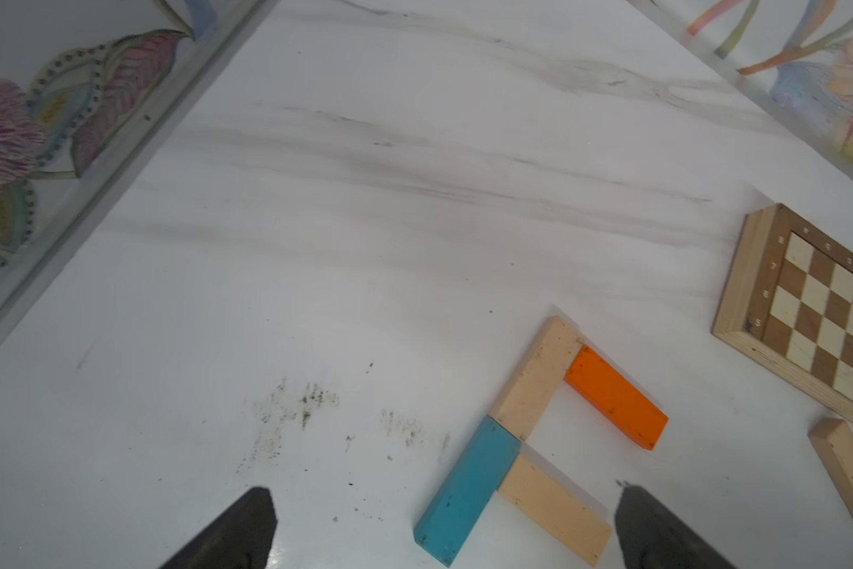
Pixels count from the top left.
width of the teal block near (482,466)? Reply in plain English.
The width across the teal block near (482,466) works out to 3.2 centimeters.

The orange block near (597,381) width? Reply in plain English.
From the image, the width of the orange block near (597,381) is estimated at 3.1 centimeters.

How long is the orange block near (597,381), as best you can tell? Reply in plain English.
Taking its longest dimension, the orange block near (597,381) measures about 8.8 centimeters.

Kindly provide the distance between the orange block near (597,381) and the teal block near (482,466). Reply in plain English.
The distance separating the orange block near (597,381) and the teal block near (482,466) is roughly 10.6 centimeters.

